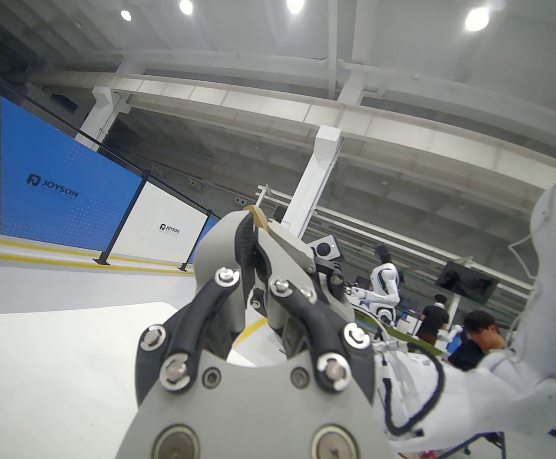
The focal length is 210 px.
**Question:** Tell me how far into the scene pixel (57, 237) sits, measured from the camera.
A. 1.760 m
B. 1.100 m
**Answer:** A

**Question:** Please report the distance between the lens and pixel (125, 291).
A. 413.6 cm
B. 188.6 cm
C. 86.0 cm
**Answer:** B

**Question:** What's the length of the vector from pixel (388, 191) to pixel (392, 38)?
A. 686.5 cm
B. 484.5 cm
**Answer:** B

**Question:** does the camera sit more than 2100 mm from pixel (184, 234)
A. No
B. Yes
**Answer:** B

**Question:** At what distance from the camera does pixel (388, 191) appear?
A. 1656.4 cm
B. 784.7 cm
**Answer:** B

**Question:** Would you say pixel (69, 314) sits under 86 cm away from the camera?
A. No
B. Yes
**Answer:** B

